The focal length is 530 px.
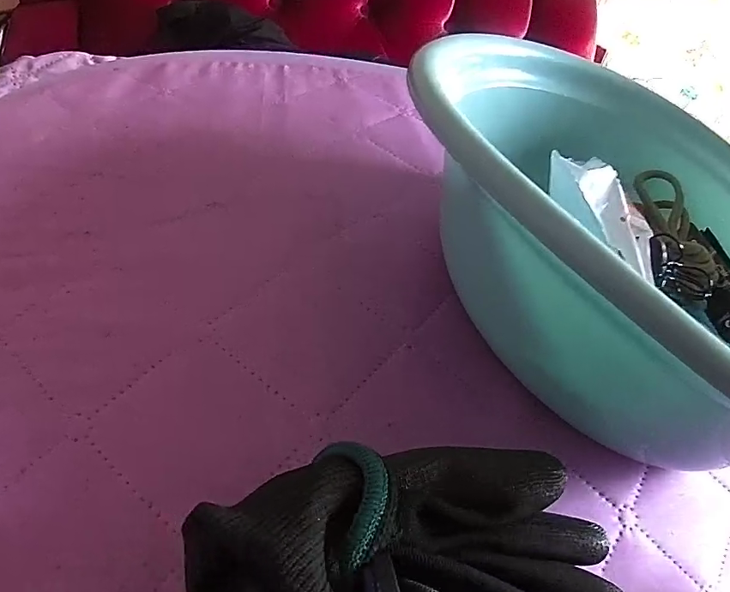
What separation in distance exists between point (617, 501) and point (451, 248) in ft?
0.41

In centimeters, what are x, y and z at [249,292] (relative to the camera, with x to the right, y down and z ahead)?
(-4.7, -0.2, 21.3)

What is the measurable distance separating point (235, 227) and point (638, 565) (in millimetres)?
227

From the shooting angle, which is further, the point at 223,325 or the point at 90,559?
the point at 223,325

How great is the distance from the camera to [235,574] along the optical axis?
0.327ft

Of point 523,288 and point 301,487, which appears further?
point 523,288

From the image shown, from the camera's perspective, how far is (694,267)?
255 millimetres

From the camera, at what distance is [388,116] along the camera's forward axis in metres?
0.36

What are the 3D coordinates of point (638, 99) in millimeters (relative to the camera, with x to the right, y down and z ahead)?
(176, -139, 297)

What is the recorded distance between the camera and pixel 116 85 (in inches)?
12.62

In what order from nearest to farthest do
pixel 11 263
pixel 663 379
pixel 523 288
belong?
pixel 663 379
pixel 523 288
pixel 11 263

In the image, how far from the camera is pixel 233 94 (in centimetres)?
33.7

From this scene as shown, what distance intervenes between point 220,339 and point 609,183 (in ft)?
0.55

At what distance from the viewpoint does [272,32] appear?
2.786 ft

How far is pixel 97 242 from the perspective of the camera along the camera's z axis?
0.21 meters

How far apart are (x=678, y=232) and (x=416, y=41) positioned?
2.932ft

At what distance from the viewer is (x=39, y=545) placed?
0.12m
